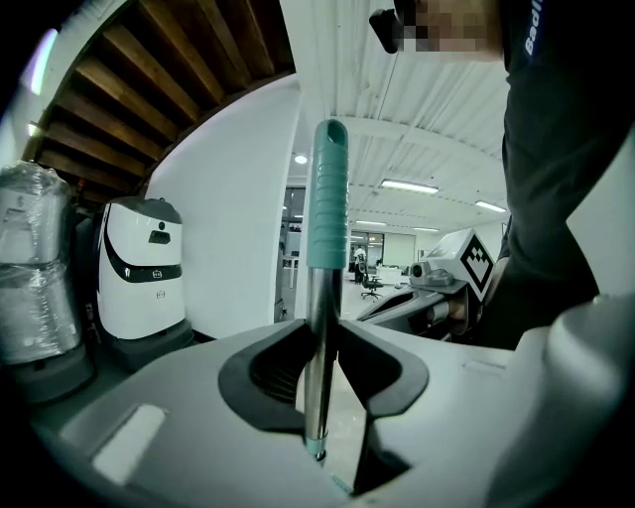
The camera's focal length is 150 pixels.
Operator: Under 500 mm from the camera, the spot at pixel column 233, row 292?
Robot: Nope.
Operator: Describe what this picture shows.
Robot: A gripper's dark jaws surround an upright metal rod with a teal grip in a bright office, with white robot-like machines on the left and a person in dark clothing on the right.
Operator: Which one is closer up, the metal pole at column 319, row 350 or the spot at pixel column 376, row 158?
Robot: The metal pole at column 319, row 350.
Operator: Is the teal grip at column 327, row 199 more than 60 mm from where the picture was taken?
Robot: Yep.
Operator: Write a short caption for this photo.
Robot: Gripper holding a handle in an office
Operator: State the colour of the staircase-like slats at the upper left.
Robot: The slats are brown.
